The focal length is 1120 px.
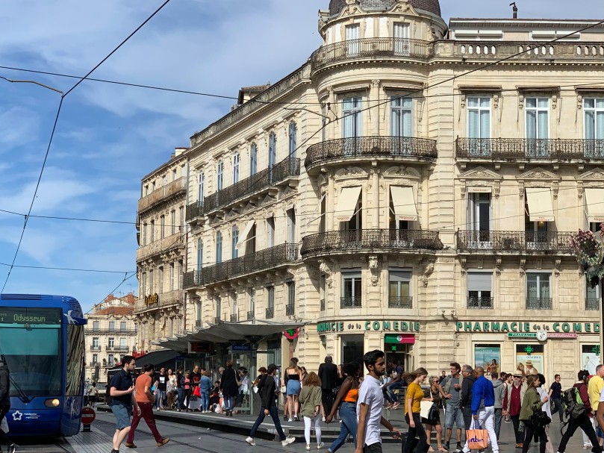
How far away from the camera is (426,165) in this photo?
44.0 meters

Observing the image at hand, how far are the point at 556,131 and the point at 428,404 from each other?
26.8m

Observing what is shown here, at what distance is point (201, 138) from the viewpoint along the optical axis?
6043 cm

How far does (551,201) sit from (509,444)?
21.1 m

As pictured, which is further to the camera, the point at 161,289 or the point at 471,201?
the point at 161,289

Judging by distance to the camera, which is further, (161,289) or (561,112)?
(161,289)

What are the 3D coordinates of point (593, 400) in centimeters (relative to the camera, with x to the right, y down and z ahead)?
(486, 291, 1856)

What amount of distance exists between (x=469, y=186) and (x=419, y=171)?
206 cm

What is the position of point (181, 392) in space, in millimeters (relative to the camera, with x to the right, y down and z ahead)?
(-4311, 5946, 40155)

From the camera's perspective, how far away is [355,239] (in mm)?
43561

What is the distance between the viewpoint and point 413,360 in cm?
4317

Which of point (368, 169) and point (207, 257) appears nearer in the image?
point (368, 169)

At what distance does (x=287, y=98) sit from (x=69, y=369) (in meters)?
29.4

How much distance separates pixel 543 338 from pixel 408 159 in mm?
8708

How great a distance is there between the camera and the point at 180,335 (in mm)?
47361

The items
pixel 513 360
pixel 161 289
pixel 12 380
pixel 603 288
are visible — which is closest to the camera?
pixel 12 380

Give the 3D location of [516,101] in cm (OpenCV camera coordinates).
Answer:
(848, -494, 4406)

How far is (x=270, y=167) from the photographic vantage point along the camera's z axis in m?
50.9

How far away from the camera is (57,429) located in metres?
21.2

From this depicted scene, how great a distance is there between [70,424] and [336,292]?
23095 mm

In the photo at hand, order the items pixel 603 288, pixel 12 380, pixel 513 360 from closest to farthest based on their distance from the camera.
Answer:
pixel 12 380 < pixel 603 288 < pixel 513 360

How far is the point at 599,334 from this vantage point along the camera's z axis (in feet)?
142

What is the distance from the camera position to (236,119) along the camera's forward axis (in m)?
55.1
